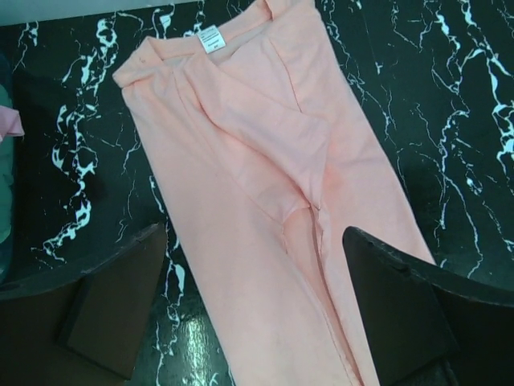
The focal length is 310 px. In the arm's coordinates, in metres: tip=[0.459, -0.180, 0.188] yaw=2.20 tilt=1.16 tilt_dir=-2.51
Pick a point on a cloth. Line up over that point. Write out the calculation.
Cloth: pixel (268, 161)
Where the gripper would land: (258, 263)
Offset right in the picture ≈ 0.010 m
Offset up in the picture ≈ 0.105 m
Picture right, in the arm's axes = (cos(yaw), sin(yaw)) = (cos(2.20), sin(2.20)) = (-0.589, 0.808)
Picture up, in the arm's axes = (-sin(yaw), cos(yaw)) = (-0.808, -0.589)
Move = offset right × picture right + offset up × picture up = 0.010 × (-0.589, 0.808) + 0.105 × (-0.808, -0.589) = (-0.091, -0.054) m
Target = tip + move = (0.459, -0.180) + (-0.091, -0.054) = (0.368, -0.234) m
Distance to move = √((-0.091)² + (-0.054)²) = 0.106 m
Lined up before moving (within 0.02 m)? 0.106 ≥ 0.02, so no
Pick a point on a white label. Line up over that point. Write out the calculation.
White label: pixel (211, 39)
Where the gripper would land: (258, 263)
Offset right in the picture ≈ -0.058 m
Offset up in the picture ≈ 0.259 m
Picture right, in the arm's axes = (cos(yaw), sin(yaw)) = (cos(2.20), sin(2.20)) = (-0.589, 0.808)
Picture up, in the arm's axes = (-sin(yaw), cos(yaw)) = (-0.808, -0.589)
Move = offset right × picture right + offset up × picture up = -0.058 × (-0.589, 0.808) + 0.259 × (-0.808, -0.589) = (-0.175, -0.199) m
Target = tip + move = (0.459, -0.180) + (-0.175, -0.199) = (0.284, -0.379) m
Distance to move = √((-0.175)² + (-0.199)²) = 0.265 m
Lined up before moving (within 0.02 m)? 0.265 ≥ 0.02, so no
